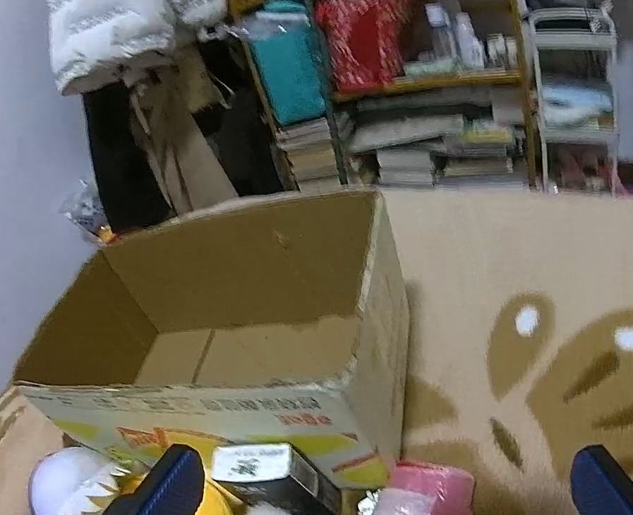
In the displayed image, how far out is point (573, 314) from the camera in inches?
10.83

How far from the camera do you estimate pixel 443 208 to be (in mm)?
453

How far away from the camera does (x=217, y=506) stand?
0.701 ft

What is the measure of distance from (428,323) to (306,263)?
0.10m

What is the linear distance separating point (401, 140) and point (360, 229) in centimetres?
89.6

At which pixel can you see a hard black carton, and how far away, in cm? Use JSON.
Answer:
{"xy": [278, 475], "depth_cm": 18.3}

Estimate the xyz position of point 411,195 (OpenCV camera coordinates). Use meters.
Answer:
(0.109, -0.074, 0.501)

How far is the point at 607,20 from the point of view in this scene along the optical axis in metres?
0.67

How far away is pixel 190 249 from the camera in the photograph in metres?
0.33

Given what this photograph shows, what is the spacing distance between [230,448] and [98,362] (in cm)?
18.1

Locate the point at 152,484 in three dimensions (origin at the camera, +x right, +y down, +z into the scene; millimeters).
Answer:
(-39, 48, 83)

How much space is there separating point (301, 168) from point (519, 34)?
2.209ft

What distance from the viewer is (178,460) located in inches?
3.66

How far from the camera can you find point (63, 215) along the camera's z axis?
1.20 metres

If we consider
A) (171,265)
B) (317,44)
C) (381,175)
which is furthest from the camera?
(381,175)

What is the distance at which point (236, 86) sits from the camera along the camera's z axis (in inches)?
49.20

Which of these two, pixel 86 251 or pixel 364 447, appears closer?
pixel 364 447

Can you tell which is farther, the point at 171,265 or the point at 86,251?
the point at 86,251
